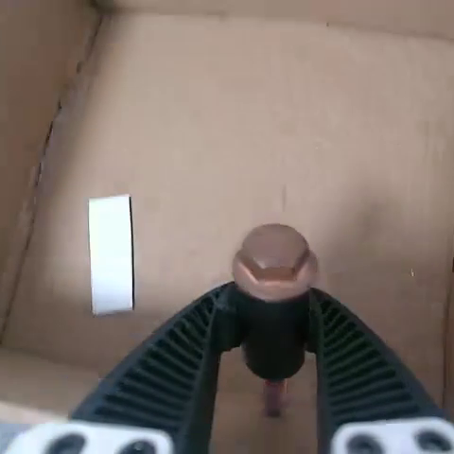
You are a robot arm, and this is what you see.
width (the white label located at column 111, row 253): 1.9 centimeters
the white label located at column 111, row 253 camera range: 19.2 centimeters
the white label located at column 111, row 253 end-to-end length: 5.4 centimeters
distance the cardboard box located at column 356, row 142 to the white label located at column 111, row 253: 12.4 centimeters
